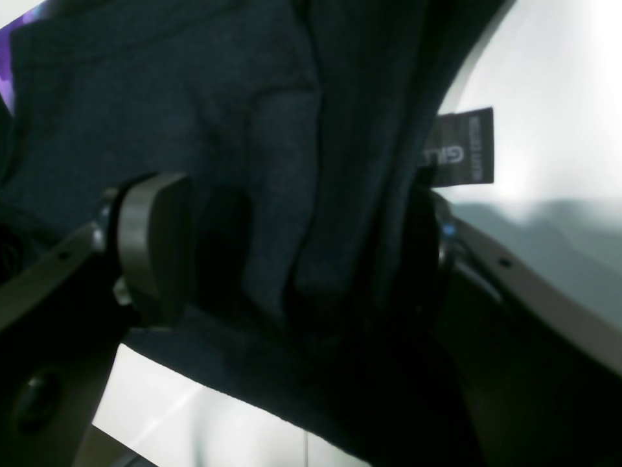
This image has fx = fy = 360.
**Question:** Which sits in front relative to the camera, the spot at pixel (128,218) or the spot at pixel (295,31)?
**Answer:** the spot at pixel (128,218)

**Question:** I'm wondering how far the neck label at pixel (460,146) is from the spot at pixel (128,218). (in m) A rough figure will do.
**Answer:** ~0.10 meters

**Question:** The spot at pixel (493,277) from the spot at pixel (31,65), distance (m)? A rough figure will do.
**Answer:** Roughly 0.19 meters in a straight line.

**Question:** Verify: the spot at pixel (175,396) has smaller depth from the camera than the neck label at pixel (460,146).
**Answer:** No

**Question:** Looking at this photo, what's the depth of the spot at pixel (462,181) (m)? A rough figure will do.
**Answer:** About 0.12 meters from the camera.

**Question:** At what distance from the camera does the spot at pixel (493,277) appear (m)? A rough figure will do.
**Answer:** Maybe 0.07 meters.

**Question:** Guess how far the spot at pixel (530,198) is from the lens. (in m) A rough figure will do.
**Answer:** It's about 0.12 meters away.

